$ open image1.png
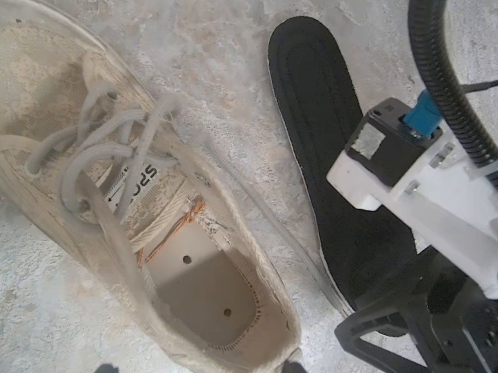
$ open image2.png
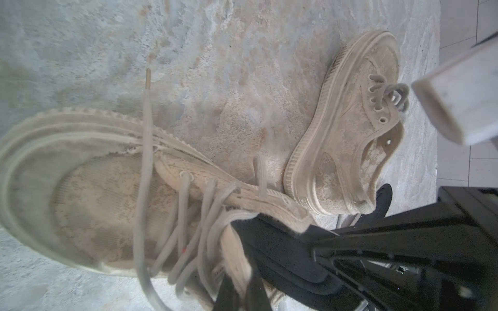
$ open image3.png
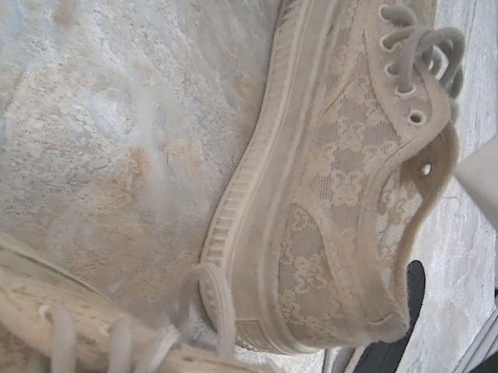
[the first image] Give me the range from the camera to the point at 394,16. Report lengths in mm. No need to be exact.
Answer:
311 mm
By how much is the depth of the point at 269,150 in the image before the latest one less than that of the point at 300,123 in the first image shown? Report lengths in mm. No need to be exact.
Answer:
56 mm
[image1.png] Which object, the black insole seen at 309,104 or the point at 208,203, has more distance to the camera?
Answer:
the black insole seen at 309,104
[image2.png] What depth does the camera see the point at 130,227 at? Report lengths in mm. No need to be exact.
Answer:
136 mm
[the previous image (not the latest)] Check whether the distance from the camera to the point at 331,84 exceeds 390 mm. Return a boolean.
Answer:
false
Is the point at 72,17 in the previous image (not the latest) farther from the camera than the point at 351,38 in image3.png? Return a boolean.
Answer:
false
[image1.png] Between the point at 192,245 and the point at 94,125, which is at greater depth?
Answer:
the point at 192,245
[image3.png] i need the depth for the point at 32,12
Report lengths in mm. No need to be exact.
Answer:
150 mm
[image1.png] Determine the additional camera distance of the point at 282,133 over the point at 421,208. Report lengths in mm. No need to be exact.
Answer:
92 mm
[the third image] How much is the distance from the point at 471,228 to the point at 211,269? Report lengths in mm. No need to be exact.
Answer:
439 mm
